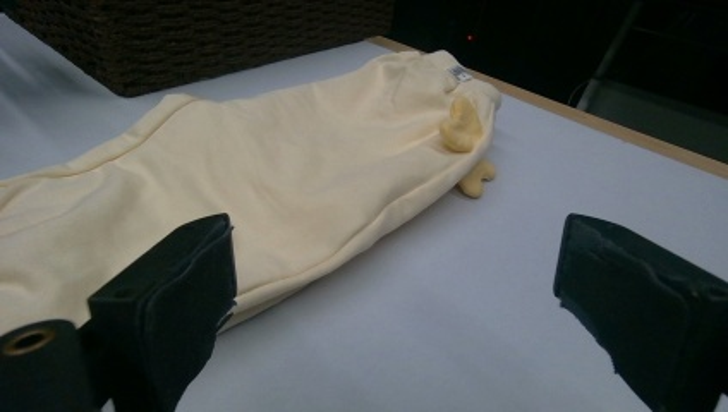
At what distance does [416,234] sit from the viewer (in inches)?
8.86

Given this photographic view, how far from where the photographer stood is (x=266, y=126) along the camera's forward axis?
241 mm

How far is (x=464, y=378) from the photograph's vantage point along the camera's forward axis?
0.159 m

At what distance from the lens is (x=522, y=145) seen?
0.331 metres

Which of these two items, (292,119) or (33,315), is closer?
(33,315)

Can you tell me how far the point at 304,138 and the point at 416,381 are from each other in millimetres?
160

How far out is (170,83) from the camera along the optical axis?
327 millimetres

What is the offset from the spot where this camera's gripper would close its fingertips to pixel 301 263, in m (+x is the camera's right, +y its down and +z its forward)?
(-0.037, 0.020, 0.057)

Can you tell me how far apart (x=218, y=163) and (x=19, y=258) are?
9.7 centimetres

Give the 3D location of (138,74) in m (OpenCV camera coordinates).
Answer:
(-0.185, -0.108, 0.304)

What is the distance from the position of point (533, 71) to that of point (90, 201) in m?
1.839

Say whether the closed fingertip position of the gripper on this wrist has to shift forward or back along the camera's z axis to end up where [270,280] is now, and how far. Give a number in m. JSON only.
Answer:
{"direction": "forward", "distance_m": 0.046}

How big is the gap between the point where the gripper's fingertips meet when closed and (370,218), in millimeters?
75

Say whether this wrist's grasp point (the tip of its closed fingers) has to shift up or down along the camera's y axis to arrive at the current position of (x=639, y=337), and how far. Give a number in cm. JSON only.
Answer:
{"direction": "down", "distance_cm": 1.8}

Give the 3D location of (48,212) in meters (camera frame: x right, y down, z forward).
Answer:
(-0.135, 0.003, 0.159)

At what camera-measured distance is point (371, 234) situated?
0.606 ft

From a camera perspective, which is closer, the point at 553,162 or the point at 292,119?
the point at 292,119

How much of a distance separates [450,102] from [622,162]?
0.571ft

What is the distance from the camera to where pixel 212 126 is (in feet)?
0.743

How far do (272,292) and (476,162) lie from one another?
0.155 m

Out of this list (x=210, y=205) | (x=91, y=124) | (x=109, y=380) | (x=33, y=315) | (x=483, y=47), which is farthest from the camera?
(x=483, y=47)

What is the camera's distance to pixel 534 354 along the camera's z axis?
172 mm

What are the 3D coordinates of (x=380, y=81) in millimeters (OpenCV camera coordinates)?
(14, -105, 313)

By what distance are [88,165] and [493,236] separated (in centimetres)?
23.4

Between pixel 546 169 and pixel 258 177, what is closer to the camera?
pixel 258 177

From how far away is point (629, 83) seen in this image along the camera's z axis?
142.9cm

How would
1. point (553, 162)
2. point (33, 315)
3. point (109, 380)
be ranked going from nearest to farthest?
point (109, 380), point (33, 315), point (553, 162)
